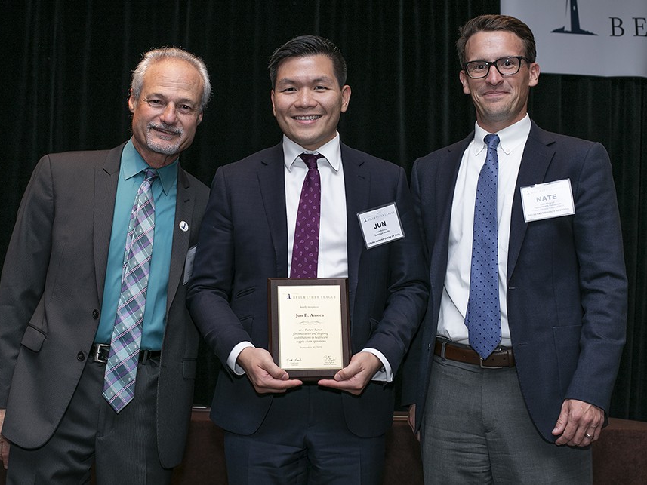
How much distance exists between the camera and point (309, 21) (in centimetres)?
413

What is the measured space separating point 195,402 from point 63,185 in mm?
2187

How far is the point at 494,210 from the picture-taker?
211 centimetres

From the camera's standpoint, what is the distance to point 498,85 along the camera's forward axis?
219 centimetres

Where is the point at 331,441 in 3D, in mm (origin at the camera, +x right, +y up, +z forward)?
(23, -611, 1992)

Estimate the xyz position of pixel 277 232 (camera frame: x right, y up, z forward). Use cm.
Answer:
(-15, 3, 207)

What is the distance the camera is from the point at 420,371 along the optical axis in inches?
88.2

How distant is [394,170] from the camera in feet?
7.42

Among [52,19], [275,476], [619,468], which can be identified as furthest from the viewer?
[52,19]

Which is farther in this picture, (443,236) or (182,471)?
(182,471)

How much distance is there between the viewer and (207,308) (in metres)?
2.03

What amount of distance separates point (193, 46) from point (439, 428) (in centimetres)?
291

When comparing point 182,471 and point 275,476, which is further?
point 182,471

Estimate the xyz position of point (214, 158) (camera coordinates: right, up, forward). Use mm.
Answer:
(-685, 529, 4046)

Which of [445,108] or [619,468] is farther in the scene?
[445,108]

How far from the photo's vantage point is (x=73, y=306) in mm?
2097

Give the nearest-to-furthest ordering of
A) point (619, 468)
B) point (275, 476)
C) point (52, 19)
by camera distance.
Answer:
point (275, 476) < point (619, 468) < point (52, 19)

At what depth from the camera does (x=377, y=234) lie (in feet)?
6.87

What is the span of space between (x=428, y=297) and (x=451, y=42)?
250 cm

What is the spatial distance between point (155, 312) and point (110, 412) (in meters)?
0.35

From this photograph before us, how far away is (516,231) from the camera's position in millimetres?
2058

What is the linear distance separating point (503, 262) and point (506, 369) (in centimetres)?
34

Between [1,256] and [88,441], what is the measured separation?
7.47 ft
